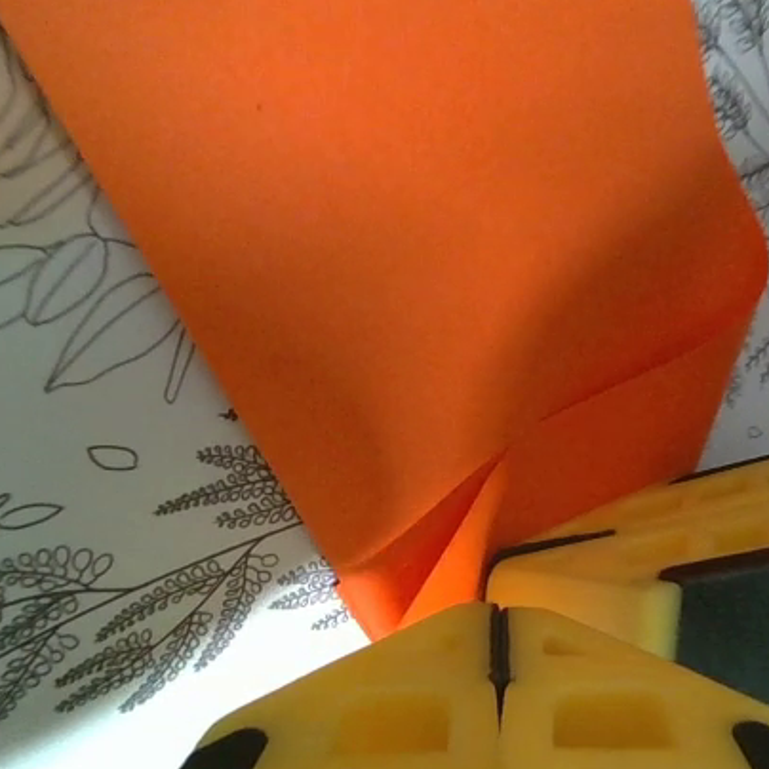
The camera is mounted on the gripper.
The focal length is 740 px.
Exercise: find the lateral displacement from the fingertips to the creased orange paper @ (404, 151). 12 mm left
Compute the depth of the creased orange paper @ (404, 151) in camera coordinates. 97 mm
Where does the creased orange paper @ (404, 151) lie vertically with respect to the gripper's line of approach, according to the wrist camera? 55 mm up
